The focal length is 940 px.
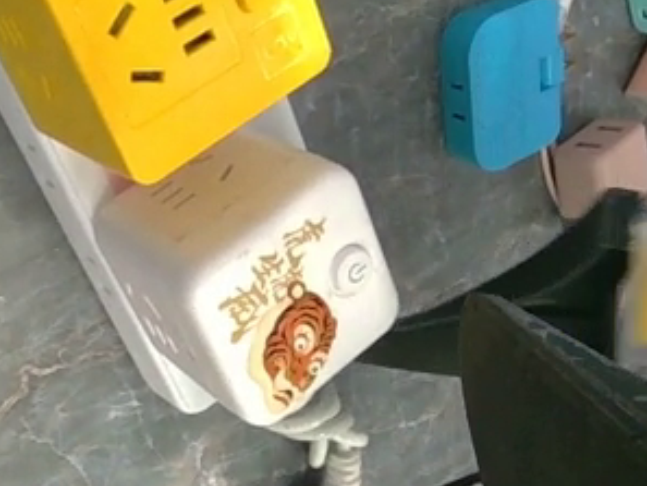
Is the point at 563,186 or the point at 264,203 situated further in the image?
the point at 563,186

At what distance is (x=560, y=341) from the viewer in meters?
0.122

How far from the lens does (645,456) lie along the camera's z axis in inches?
3.62

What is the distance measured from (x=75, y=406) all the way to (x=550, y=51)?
0.234m

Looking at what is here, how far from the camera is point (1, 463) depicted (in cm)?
30.6

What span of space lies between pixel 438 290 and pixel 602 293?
138 mm

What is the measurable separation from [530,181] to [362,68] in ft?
0.396

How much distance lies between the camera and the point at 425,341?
33.2 cm

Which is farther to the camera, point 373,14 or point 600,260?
point 373,14

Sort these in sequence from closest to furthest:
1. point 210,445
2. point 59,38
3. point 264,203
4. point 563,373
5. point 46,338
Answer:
point 563,373 < point 59,38 < point 264,203 < point 46,338 < point 210,445

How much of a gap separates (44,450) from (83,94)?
16.5 cm

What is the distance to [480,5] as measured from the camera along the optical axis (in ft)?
1.255

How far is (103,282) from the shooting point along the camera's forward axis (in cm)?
28.8

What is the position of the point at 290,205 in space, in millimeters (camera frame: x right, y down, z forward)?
(-9, -9, 235)

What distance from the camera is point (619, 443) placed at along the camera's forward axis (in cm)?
9.7

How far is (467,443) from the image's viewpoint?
0.469 meters

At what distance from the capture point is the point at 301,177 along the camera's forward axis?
241 mm

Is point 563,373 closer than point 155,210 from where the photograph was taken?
Yes

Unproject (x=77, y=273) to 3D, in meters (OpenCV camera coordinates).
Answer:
(-0.081, 0.010, 0.302)

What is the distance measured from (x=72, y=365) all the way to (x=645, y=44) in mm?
309

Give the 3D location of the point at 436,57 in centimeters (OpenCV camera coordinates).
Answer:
(4.3, -7.3, 37.7)

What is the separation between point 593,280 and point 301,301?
91 mm

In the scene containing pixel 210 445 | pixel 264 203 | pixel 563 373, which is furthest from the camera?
pixel 210 445
